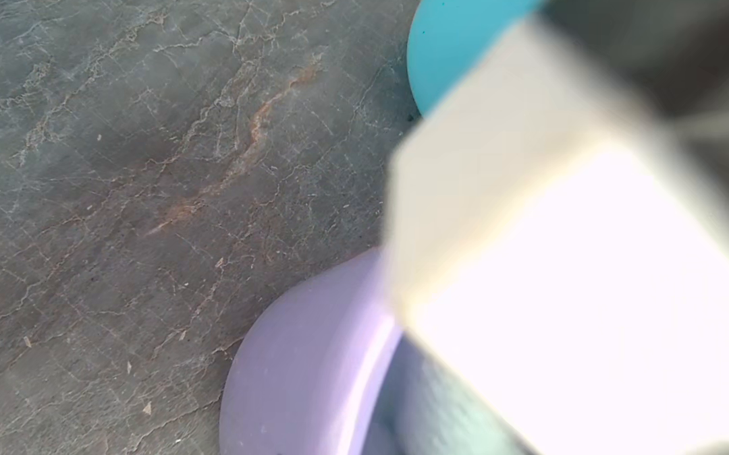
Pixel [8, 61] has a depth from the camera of 26.2 centimetres.
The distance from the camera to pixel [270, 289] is 28.4 centimetres.
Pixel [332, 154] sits 33.2 centimetres from the camera.
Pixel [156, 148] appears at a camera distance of 28.2 centimetres.
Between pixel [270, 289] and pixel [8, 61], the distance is 20.7 centimetres.
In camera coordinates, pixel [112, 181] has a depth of 26.5 centimetres.
